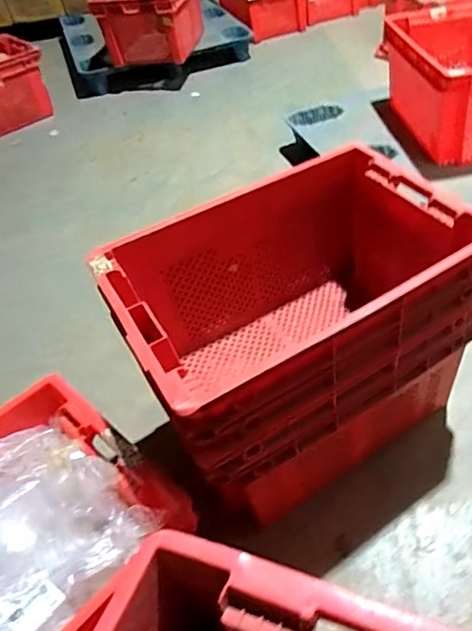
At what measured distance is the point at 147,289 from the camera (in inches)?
40.94

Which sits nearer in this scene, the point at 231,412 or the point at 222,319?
the point at 231,412

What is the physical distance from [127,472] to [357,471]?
518mm

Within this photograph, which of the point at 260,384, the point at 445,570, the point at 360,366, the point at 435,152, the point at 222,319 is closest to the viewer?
the point at 260,384

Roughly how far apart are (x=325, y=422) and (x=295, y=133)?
4.926ft

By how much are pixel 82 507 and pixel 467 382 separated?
2.975 feet

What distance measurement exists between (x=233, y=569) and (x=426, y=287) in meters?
0.533

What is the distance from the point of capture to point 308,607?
0.400 metres

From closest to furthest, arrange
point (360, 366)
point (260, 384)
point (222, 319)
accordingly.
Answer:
point (260, 384) < point (360, 366) < point (222, 319)

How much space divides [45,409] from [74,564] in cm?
32.4

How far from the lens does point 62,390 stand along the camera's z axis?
1.010 m

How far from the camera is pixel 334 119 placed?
2.010 m

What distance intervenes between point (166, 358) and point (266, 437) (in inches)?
7.84

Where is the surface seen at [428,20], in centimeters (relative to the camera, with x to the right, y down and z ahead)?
(70.8, -108.4, 180.9)

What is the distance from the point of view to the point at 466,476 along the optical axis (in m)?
1.044

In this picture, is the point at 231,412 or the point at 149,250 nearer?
the point at 231,412

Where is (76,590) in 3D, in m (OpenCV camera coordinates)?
(-0.231, 0.407, 0.789)

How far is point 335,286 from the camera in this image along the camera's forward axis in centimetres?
122.5

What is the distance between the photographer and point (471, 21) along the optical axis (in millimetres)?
1773

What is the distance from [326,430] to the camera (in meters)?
0.891

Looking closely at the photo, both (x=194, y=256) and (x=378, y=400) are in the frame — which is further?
(x=194, y=256)

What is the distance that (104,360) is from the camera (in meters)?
1.449

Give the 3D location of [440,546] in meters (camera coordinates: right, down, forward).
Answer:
(0.403, 0.454, 0.956)
